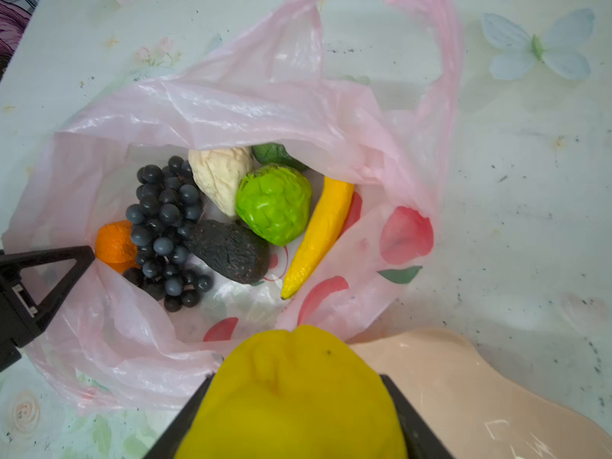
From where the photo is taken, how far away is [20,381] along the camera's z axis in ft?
0.930

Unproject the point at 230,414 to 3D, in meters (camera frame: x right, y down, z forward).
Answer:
(-0.019, 0.044, 0.062)

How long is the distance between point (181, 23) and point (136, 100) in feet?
1.011

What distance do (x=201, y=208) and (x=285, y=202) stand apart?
11.5cm

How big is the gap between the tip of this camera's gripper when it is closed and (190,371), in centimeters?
13.5

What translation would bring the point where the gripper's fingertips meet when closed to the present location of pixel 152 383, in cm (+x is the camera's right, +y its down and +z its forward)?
(-11.7, 5.9, 10.3)

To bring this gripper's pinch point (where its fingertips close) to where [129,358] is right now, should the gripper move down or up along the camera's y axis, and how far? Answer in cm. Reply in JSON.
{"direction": "down", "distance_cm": 4.6}

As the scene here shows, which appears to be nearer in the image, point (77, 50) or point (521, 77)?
point (521, 77)

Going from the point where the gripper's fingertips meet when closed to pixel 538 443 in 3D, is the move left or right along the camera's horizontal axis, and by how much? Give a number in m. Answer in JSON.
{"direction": "right", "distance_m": 0.159}

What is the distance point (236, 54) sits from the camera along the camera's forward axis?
0.586 ft

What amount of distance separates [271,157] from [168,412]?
26.4 centimetres

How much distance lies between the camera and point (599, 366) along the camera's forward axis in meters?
0.210

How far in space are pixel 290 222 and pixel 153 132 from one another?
0.119m

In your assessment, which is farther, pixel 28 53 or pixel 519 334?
pixel 28 53

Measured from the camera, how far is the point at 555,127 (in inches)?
10.42

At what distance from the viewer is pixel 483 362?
178mm

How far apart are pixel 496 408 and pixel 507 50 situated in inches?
12.89

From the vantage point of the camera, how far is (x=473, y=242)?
0.814ft

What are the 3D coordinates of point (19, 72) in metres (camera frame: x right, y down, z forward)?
(-0.475, -0.244, 0.423)

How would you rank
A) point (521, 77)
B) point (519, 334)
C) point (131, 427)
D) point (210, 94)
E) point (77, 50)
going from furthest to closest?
point (77, 50), point (521, 77), point (131, 427), point (519, 334), point (210, 94)

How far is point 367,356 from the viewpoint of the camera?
0.197 m

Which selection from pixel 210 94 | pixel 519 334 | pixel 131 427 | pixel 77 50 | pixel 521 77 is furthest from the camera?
pixel 77 50

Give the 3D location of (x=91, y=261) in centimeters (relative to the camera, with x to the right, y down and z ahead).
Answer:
(-21.9, 3.0, 25.3)

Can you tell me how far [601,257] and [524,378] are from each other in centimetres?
11.9

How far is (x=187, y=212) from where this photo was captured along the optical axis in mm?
273

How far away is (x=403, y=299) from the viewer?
0.244m

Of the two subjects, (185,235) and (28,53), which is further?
(28,53)
